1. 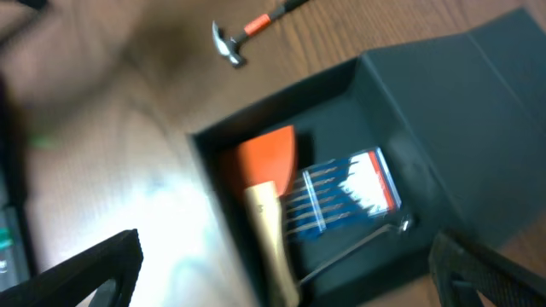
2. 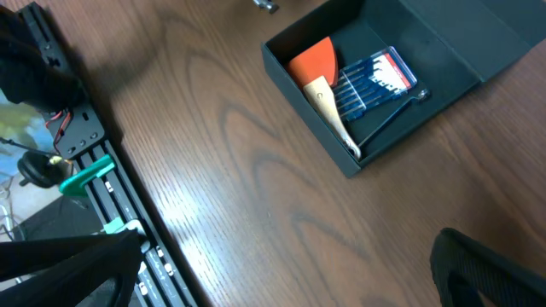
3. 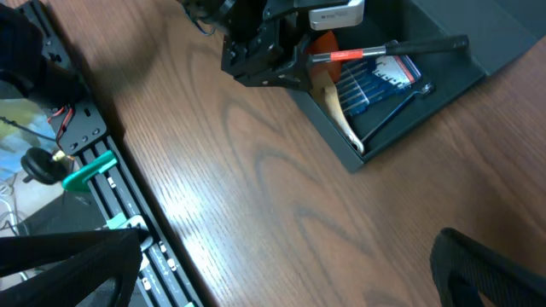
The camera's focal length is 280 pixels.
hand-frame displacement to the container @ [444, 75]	23 cm right, then 1 cm up, then 31 cm forward
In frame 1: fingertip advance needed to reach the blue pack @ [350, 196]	18 cm
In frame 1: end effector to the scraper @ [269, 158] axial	19 cm
